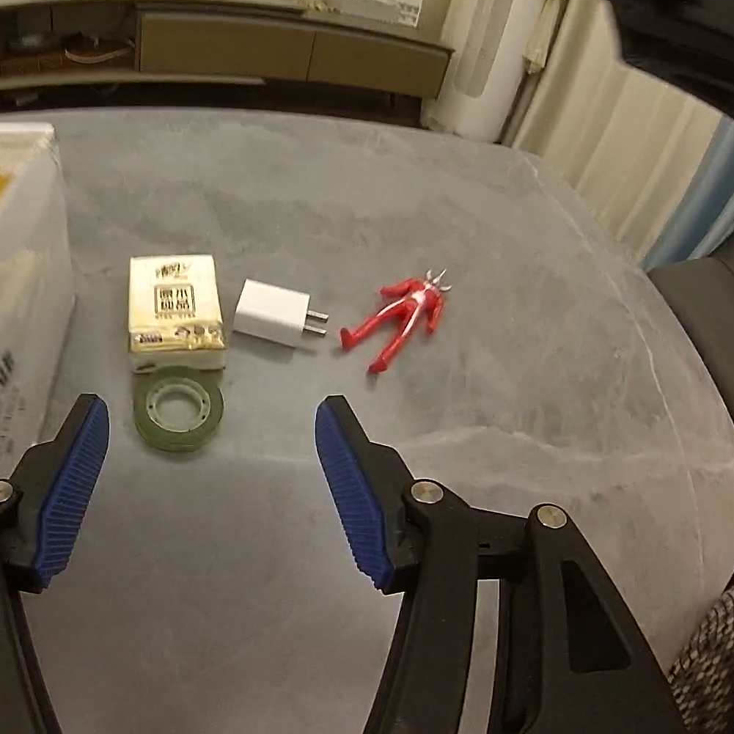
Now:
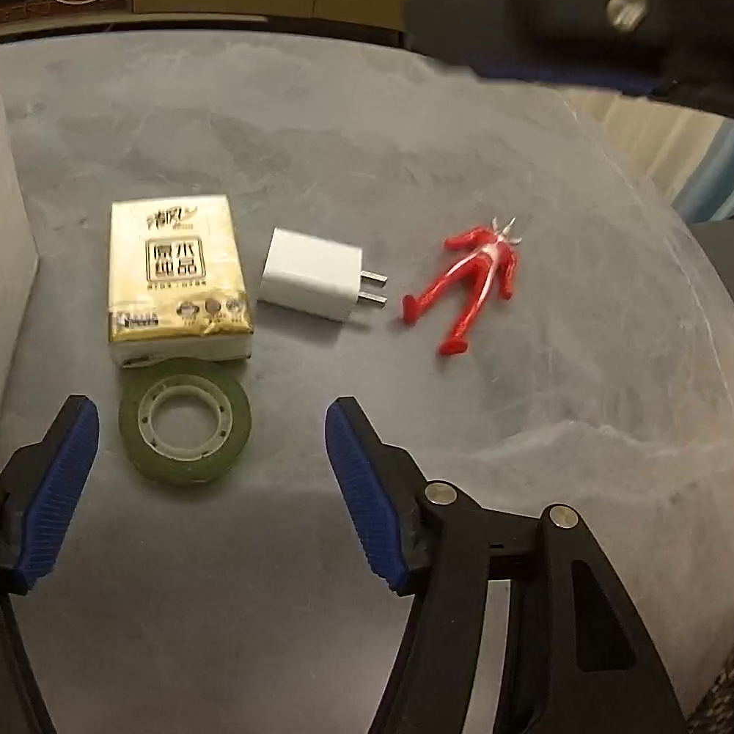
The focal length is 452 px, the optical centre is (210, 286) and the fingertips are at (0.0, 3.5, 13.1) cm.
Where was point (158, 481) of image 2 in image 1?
[157, 447]
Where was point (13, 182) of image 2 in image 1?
[65, 242]
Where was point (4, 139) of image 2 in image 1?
[63, 214]
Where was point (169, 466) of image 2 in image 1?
[166, 436]
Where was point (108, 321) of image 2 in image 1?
[128, 338]
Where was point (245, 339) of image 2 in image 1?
[221, 354]
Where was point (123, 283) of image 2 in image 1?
[138, 313]
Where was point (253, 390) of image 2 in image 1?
[226, 391]
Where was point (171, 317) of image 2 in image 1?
[171, 337]
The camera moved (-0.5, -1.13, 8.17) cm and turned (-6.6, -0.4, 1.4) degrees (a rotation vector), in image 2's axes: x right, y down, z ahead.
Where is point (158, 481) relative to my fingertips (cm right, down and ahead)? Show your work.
In image 1: (157, 447)
Lens distortion: small
With the camera's turn undone = (157, 447) rotated by (6.6, 0.4, -1.4) degrees = (165, 391)
Shift in y = 391 - 481 = -90 px
Pixels from centre = 391 - 286 = 105 px
Depth = (focal length * move down - pixels from centre * move ahead) / shift = (452 * (-1.13) - 105 * 8.17) / (-90) = (-510.76 - 857.85) / (-90) = -1368.61 / (-90) = 15.2 cm
Right of the camera: about -1.9 cm
Down from the camera: about 7.1 cm
From the fingertips = (right, down, depth) - fingertips = (-1.9, 7.1, 15.2) - (0.0, 3.5, 13.1) = (-1.9, 3.6, 2.1) cm
Would closing now pinch that exact spot? no
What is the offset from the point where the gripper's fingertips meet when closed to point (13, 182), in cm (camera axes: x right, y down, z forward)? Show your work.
In image 1: (65, 242)
Lens distortion: too large to triangulate
Estimated depth: about 15.9 cm
Right of the camera: about -7.6 cm
Down from the camera: about -4.0 cm
From the fingertips = (right, down, depth) - fingertips = (-7.6, -4.0, 15.9) - (0.0, 3.5, 13.1) = (-7.6, -7.5, 2.8) cm
Would closing now pinch that exact spot? no
